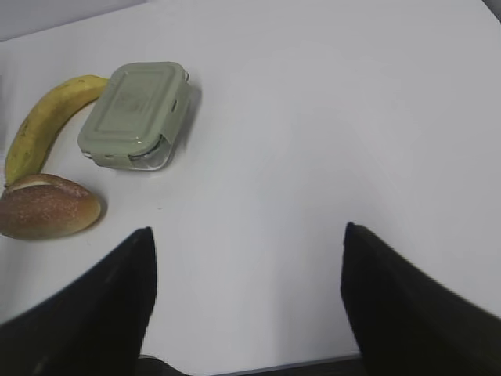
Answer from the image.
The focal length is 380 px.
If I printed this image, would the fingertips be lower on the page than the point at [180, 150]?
Yes
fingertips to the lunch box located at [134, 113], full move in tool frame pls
Left 0.119 m, then down 0.041 m, then forward 0.311 m
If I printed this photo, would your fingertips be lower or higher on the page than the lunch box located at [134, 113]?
Lower
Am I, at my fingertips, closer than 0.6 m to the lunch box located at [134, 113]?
Yes
